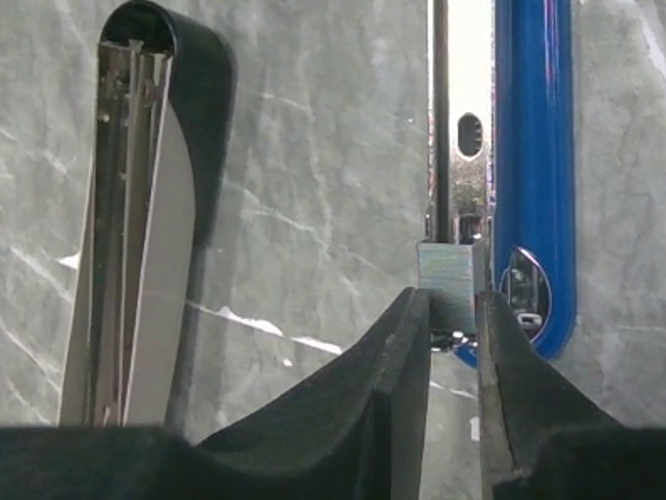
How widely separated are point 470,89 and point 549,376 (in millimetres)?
77

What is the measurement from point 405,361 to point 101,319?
0.452 ft

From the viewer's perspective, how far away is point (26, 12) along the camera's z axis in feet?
0.840

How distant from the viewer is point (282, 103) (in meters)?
0.212

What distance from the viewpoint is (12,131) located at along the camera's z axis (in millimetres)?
267

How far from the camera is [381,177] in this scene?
200 mm

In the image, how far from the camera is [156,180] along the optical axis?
20.6 cm

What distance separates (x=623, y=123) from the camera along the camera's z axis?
6.51 inches

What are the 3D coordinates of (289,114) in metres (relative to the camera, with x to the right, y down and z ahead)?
(-0.011, -0.038, 0.212)

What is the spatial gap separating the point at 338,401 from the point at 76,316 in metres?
0.152

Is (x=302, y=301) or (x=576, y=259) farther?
(x=302, y=301)

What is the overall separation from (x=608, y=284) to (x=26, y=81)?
0.199 m

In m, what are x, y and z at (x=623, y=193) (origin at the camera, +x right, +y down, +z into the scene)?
(0.071, -0.014, 0.168)

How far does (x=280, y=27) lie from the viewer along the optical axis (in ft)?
0.686

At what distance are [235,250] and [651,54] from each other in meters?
0.132

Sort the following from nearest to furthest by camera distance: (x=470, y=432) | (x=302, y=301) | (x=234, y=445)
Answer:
(x=234, y=445), (x=470, y=432), (x=302, y=301)

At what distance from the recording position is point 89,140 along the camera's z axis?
9.86 inches

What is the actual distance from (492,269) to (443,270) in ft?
0.040

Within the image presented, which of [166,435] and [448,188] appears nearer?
[166,435]

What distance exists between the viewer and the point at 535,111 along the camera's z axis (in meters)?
0.164

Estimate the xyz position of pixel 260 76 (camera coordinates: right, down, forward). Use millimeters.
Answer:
(-20, -50, 215)

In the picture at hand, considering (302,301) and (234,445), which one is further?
(302,301)

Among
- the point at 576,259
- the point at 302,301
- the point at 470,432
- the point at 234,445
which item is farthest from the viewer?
the point at 302,301
